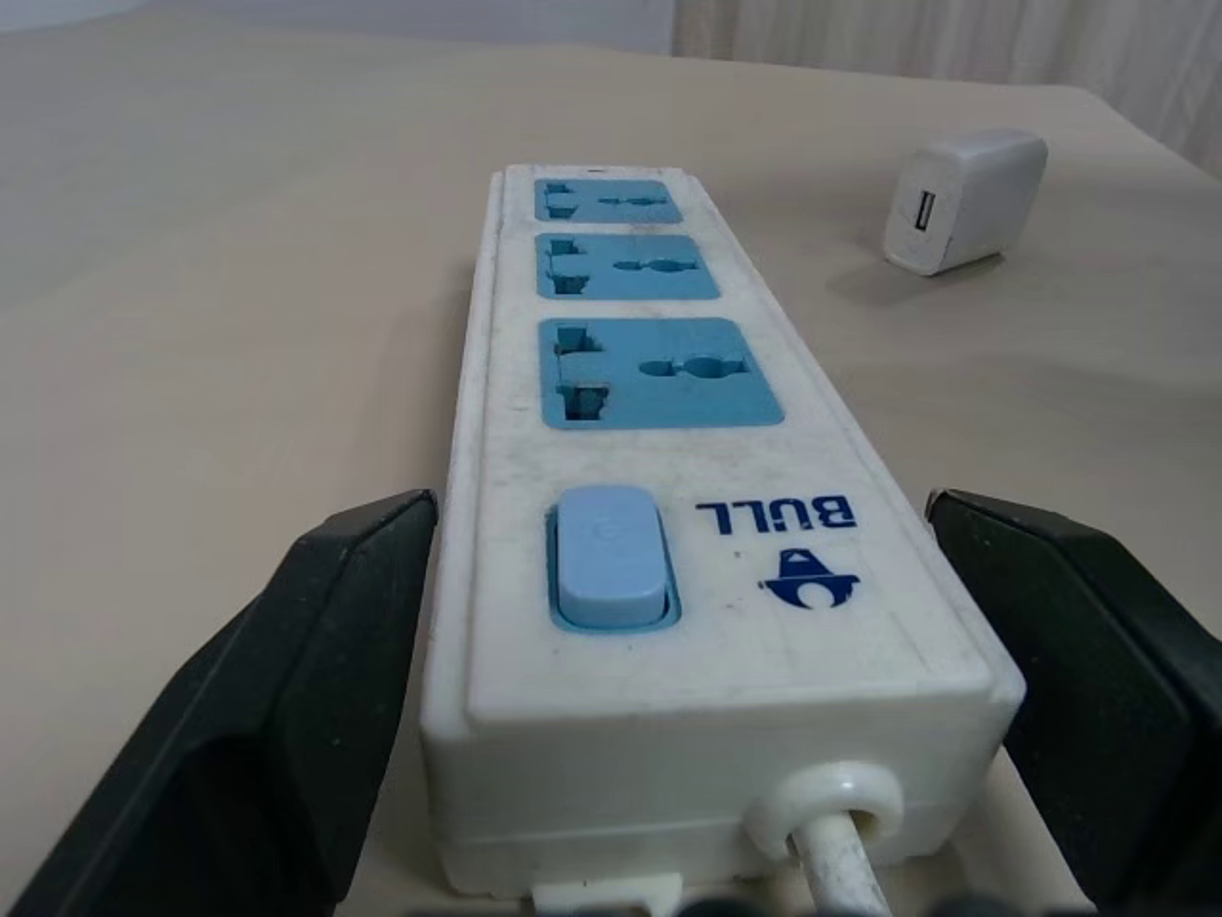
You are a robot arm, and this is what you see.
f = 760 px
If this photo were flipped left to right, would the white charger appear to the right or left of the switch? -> left
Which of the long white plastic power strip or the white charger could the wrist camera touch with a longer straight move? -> the white charger
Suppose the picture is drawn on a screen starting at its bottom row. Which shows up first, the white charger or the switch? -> the switch
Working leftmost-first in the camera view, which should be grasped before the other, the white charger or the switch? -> the switch
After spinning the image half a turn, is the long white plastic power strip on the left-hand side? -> yes
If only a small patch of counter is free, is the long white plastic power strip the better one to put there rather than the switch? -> no
